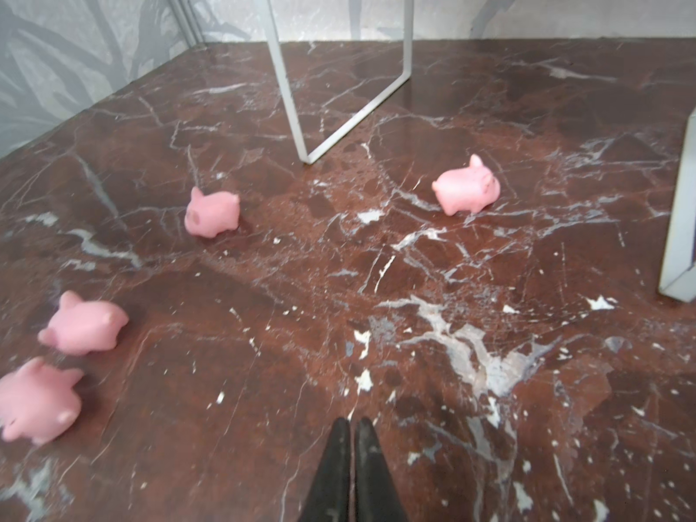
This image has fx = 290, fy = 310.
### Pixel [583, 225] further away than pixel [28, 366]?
yep

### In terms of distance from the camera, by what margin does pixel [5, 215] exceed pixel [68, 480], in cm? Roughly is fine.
17 centimeters.

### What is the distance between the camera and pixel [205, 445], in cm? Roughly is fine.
16 centimeters.

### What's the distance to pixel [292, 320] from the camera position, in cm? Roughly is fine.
19 centimeters.

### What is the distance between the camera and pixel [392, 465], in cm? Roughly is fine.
About 14 centimeters.

